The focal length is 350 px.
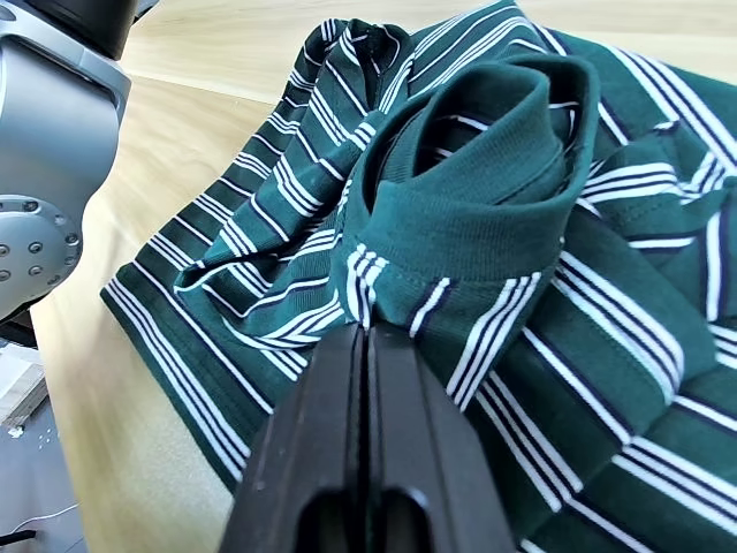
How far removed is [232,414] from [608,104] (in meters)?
0.193

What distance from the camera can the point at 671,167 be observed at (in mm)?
112

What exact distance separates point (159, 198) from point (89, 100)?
146mm

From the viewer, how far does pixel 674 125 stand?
0.119 metres

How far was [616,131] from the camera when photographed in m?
0.127

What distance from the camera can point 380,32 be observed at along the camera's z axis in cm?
20.8

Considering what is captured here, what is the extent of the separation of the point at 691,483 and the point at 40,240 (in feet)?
0.748

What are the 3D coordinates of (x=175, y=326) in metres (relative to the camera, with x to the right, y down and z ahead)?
(-0.102, 0.015, 0.186)

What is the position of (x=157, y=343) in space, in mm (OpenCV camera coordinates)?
(-113, 24, 187)

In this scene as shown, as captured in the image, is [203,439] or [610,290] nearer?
[610,290]

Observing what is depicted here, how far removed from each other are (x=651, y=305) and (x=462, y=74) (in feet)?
0.280

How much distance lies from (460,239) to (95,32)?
6.55 inches

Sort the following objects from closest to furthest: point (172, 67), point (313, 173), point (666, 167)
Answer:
point (666, 167), point (313, 173), point (172, 67)

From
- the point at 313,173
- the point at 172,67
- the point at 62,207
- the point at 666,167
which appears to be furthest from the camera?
the point at 172,67

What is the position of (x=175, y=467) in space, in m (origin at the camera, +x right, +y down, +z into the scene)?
(-0.083, 0.073, 0.151)

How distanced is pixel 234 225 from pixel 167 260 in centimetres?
6.0

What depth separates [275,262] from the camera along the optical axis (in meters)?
0.175

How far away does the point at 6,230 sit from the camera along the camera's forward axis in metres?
0.129

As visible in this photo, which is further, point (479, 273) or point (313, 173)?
point (313, 173)

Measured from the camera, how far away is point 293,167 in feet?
0.651

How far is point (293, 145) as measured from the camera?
0.693ft

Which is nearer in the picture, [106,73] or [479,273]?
[479,273]

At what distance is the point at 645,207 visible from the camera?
0.357 ft
